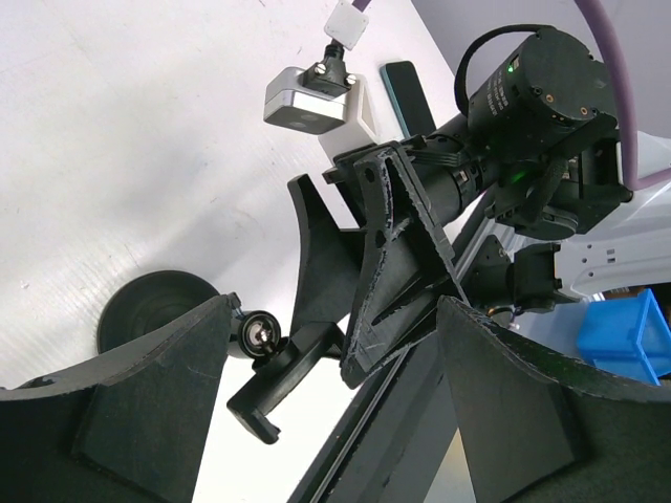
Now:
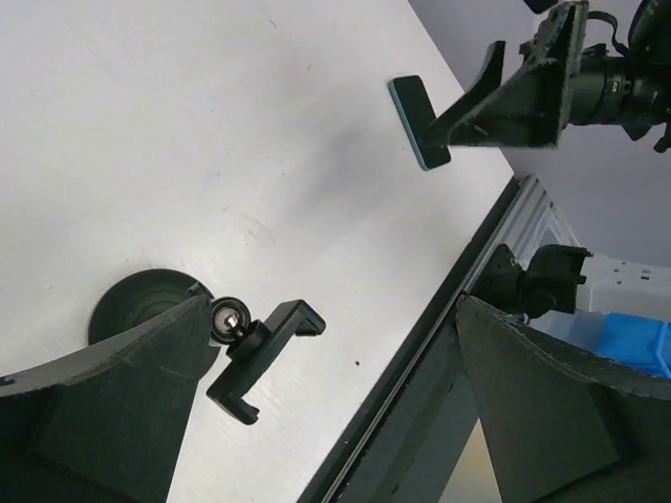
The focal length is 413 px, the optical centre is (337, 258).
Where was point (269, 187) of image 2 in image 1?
[259, 177]
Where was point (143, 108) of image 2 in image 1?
[124, 92]
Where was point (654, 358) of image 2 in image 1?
[634, 347]
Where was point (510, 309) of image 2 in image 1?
[500, 300]
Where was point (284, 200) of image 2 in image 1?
[275, 191]
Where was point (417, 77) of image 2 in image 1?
[409, 62]
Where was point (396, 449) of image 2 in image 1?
[387, 442]
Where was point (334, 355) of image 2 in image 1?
hidden
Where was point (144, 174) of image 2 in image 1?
[126, 164]
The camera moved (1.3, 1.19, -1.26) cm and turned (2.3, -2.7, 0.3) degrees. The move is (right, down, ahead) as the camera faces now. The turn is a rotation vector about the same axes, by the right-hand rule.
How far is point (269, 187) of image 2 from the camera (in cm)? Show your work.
Same point in image 1: (259, 177)
Lens distortion: small
Without the rotation = (259, 177) rotated by (-2.3, 2.7, -0.3) degrees = (279, 195)
Parallax in x = 279 − 269 = 10 px
Pixels from centre = 279 − 337 = -58 px
Depth = (focal length × move right − pixels from centre × move ahead) / parallax = (413 × 1.3 − (-58) × (-1.26)) / 10 = (536.9 − 73.08) / 10 = 463.82 / 10 = 46.4 cm
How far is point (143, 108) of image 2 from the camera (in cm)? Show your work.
Same point in image 1: (124, 92)
Lens distortion: small
Without the rotation = (124, 92) rotated by (-2.3, 2.7, -0.3) degrees = (150, 115)
Parallax in x = 150 − 143 = 7 px, too small to triangulate
Estimated depth ≈ 40.0 cm
